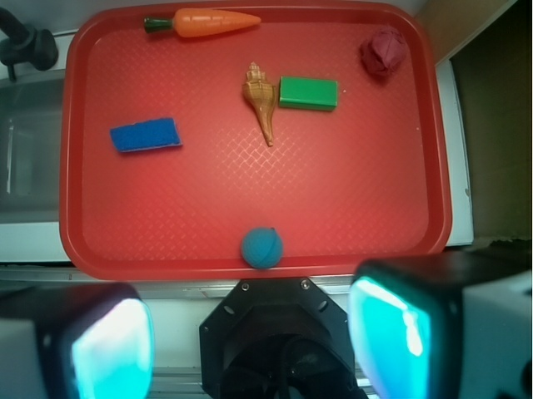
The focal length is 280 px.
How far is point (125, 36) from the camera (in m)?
0.299
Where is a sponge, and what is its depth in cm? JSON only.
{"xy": [146, 135], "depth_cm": 27.0}
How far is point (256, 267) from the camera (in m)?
0.266
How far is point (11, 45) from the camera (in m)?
0.270
